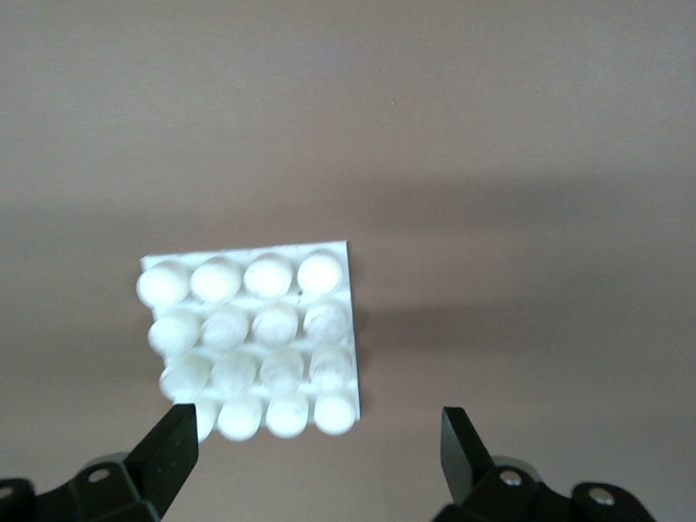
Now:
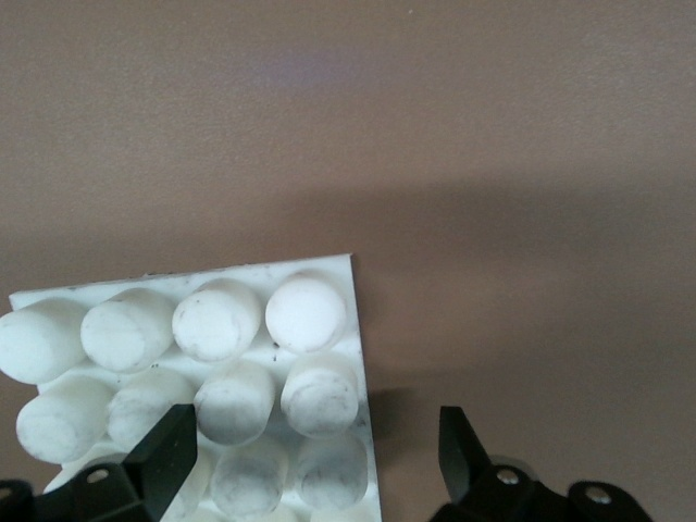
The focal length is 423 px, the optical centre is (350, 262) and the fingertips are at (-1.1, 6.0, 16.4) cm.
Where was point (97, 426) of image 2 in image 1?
[194, 337]
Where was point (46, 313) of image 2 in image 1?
[168, 270]
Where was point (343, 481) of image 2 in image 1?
[337, 371]
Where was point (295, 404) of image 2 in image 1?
[312, 325]
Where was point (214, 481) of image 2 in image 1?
[262, 369]
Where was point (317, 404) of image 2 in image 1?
[324, 326]
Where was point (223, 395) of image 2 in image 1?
[272, 319]
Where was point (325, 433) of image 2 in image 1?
[328, 343]
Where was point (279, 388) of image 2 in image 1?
[302, 317]
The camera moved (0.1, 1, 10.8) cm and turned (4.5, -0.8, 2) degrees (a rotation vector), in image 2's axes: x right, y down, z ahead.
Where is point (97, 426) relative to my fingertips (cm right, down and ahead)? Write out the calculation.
In image 1: (194, 337)
Lens distortion: small
Without the rotation = (194, 337) rotated by (-4.5, 0.8, -2) degrees = (201, 377)
Shift in x = 201 - 97 = 104 px
Pixels from centre = 201 - 350 = -149 px
Depth = (focal length * move right - pixels from centre * move ahead) / shift = (423 * 0.1 - (-149) * 10.8) / 104 = (42.3 - (-1609.2)) / 104 = 1651.5 / 104 = 15.9 cm
Right of the camera ≈ -9.7 cm
Down from the camera ≈ 6.3 cm
From the fingertips = (right, down, depth) - fingertips = (-9.7, 6.3, 15.9) - (-1.1, 6.0, 16.4) = (-8.6, 0.3, -0.5) cm
Is that point where the fingertips would close? no
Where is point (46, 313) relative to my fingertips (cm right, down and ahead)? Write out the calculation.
In image 1: (168, 270)
Lens distortion: small
Without the rotation = (168, 270) rotated by (-4.5, 0.8, -2) degrees = (175, 309)
Shift in x = 175 - 46 = 129 px
Pixels from centre = 175 - 350 = -175 px
Depth = (focal length * move right - pixels from centre * move ahead) / shift = (423 * 0.1 - (-175) * 10.8) / 129 = (42.3 - (-1890)) / 129 = 1932.3 / 129 = 15.0 cm
Right of the camera ≈ -11.0 cm
Down from the camera ≈ 1.8 cm
From the fingertips = (right, down, depth) - fingertips = (-11.0, 1.8, 15.0) - (-1.1, 6.0, 16.4) = (-9.9, -4.2, -1.4) cm
Is that point where the fingertips would close? no
